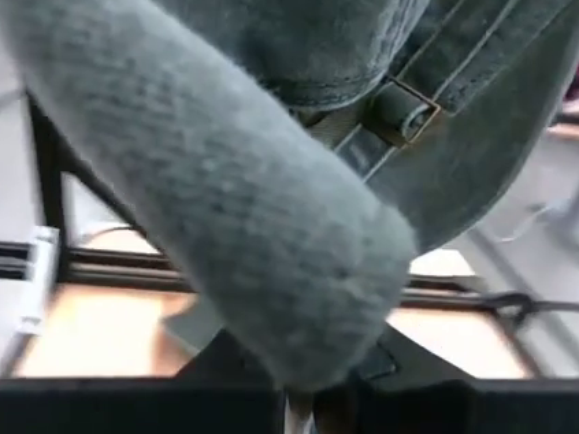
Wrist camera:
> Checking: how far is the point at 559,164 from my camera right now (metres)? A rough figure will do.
About 4.60m.
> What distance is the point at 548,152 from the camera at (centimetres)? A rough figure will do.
Close to 490cm.
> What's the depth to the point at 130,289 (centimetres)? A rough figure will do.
It's roughly 71cm from the lens.
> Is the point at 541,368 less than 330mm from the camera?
No
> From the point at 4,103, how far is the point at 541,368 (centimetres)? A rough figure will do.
~449cm
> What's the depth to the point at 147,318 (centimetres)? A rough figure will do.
Maybe 66cm.
